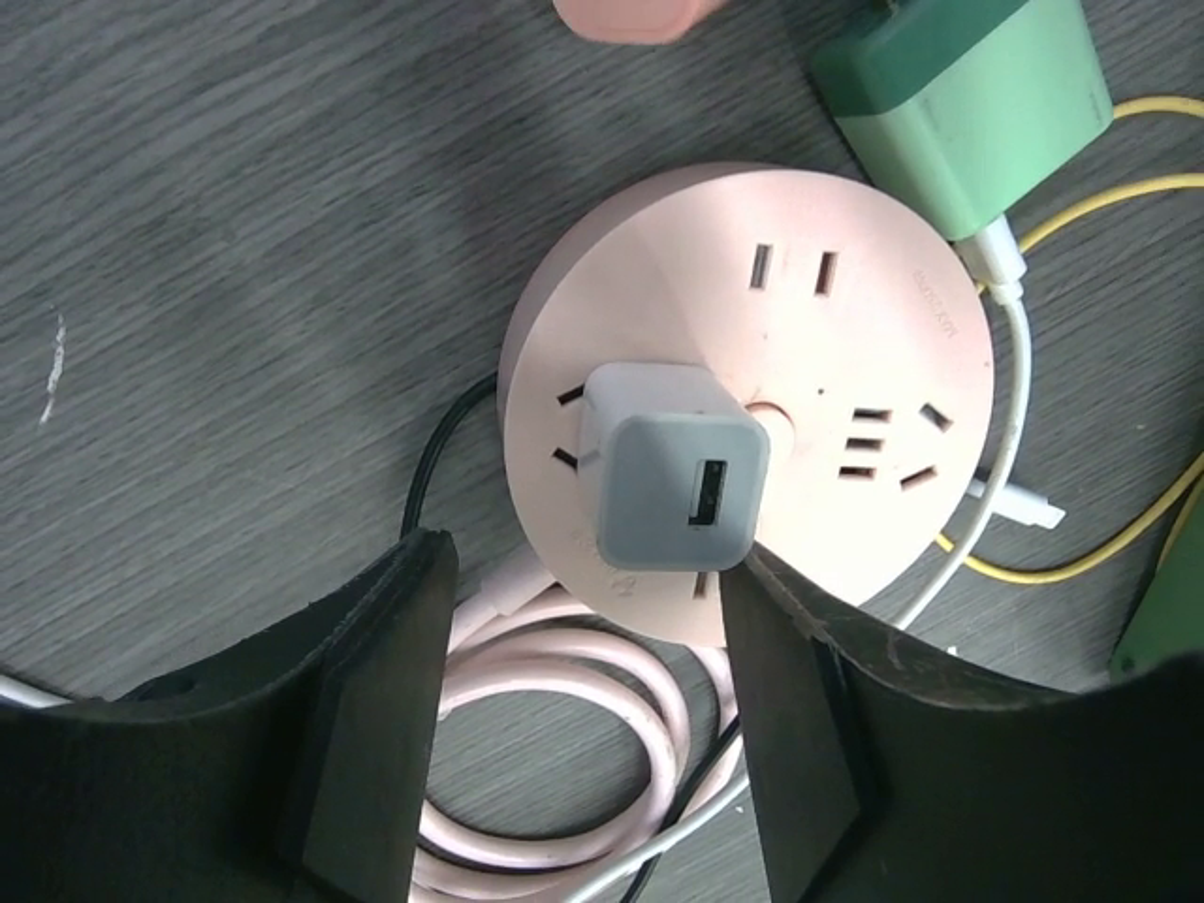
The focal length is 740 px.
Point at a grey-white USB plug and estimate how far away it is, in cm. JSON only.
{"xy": [681, 490], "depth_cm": 11.4}
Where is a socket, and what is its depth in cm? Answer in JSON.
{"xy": [659, 283], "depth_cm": 13.1}
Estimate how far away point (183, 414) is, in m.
0.157
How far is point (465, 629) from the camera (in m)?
0.174
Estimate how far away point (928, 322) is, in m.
0.141
